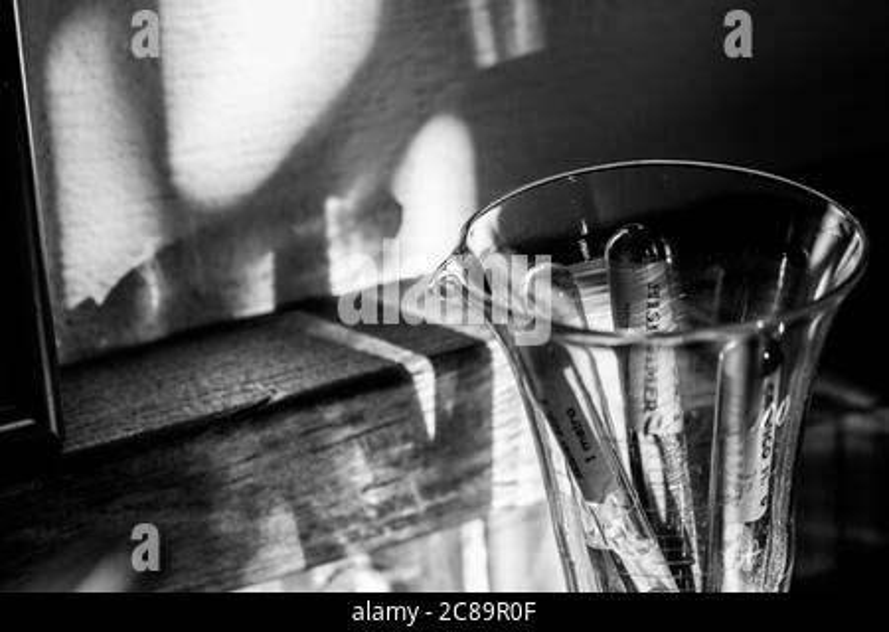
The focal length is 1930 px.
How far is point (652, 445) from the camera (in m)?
0.395
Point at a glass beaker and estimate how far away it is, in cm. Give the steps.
Pixel: (664, 360)
Endpoints: (641, 162), (692, 589)
Apparent span = √((692 - 641)² + (589 - 162)²) = 430 px
Real span ≈ 8.9 cm
Distance = focal length × real span / apparent span = 1930 × 8.9 / 430 = 39.9 cm
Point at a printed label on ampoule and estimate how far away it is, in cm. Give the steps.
Pixel: (650, 360)
Endpoints: (637, 265), (660, 433)
Apparent span = √((660 - 637)² + (433 - 265)²) = 170 px
Real span ≈ 3.4 cm
Distance = focal length × real span / apparent span = 1930 × 3.4 / 170 = 38.6 cm
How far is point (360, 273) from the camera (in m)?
0.522
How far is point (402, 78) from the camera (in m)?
0.504
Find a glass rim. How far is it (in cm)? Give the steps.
Pixel: (694, 332)
Endpoints: (457, 249), (860, 277)
Apparent span = √((860 - 457)² + (277 - 249)²) = 404 px
Real span ≈ 7.6 cm
Distance = focal length × real span / apparent span = 1930 × 7.6 / 404 = 36.3 cm
